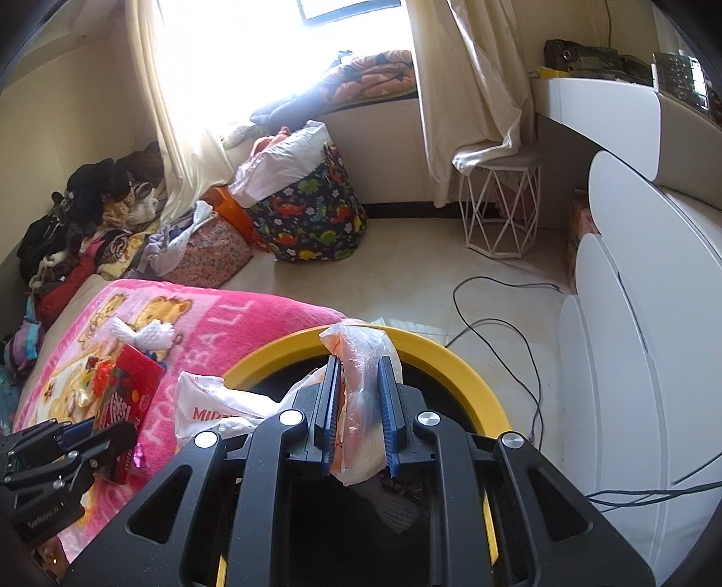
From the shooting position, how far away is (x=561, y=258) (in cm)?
94.1

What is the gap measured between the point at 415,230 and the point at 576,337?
3.152 ft

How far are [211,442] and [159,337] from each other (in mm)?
359

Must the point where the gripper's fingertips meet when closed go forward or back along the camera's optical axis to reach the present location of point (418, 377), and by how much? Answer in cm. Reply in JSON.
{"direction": "forward", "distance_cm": 10.4}

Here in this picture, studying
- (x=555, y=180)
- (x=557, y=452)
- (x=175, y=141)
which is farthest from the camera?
(x=175, y=141)

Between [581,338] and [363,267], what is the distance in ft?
3.043

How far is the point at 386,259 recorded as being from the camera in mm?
1235

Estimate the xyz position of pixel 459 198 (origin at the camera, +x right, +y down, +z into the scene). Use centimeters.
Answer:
(43.9, -42.7, 110.4)

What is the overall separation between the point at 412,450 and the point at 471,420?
13.9 centimetres

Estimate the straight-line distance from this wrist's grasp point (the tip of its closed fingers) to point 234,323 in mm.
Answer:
273

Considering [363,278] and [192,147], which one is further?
[192,147]

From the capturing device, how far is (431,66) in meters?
0.743

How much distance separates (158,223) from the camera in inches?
54.27

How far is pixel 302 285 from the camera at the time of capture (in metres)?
1.243

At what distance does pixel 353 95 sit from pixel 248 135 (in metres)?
0.720

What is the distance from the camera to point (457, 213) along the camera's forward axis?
1289 mm

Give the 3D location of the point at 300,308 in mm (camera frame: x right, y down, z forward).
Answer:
(-83, 16, 391)

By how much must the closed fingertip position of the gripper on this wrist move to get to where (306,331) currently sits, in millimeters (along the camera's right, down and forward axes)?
(-52, -2, 137)

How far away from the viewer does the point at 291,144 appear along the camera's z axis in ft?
3.246

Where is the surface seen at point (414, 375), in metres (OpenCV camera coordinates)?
(0.049, 0.070, 0.237)

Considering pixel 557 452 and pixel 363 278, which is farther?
pixel 363 278

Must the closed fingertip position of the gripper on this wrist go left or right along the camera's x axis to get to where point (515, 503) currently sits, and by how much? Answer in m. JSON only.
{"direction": "right", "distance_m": 0.036}

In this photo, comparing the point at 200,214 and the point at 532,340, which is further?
the point at 200,214

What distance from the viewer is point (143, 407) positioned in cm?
12.2

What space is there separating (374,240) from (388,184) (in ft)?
1.020

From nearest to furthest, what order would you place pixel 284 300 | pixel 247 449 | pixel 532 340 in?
pixel 247 449 < pixel 284 300 < pixel 532 340

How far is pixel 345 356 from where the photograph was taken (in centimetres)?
11.4
